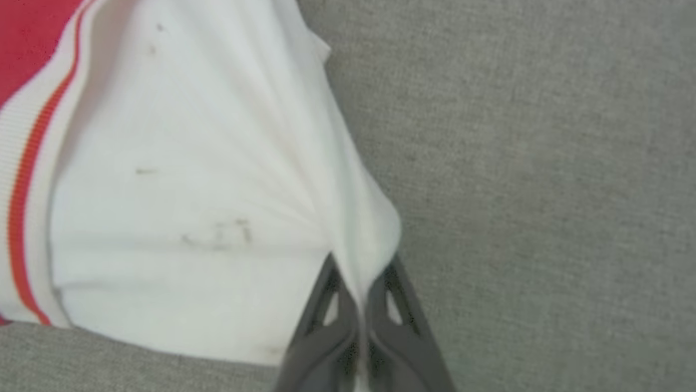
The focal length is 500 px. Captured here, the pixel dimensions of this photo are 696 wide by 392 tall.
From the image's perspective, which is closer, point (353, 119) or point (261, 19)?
point (261, 19)

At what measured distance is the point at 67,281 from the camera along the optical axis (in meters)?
0.142

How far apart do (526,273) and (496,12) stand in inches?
3.63

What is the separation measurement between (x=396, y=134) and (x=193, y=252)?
0.076 meters

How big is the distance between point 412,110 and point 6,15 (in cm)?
13.8

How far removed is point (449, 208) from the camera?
6.40 inches

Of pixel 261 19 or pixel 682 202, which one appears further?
pixel 682 202

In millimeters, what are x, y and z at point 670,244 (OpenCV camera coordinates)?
(109, 16, 161)

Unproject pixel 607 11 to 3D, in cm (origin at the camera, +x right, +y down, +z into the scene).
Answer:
(9.4, -6.7, 17.8)

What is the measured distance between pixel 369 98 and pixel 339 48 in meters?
0.021

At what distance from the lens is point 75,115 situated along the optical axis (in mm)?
147

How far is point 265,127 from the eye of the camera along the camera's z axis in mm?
133

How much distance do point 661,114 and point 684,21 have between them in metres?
0.039

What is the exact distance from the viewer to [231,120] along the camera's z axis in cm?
13.6

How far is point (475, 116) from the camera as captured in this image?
0.168m

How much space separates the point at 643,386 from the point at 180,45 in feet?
0.589

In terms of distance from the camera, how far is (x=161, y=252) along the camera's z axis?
0.449 feet

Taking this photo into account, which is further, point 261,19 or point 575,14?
point 575,14

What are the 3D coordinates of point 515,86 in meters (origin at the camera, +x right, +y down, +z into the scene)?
(0.058, -0.038, 0.171)

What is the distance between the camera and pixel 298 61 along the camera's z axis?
123 millimetres

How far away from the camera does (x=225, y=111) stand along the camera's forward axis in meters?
0.137
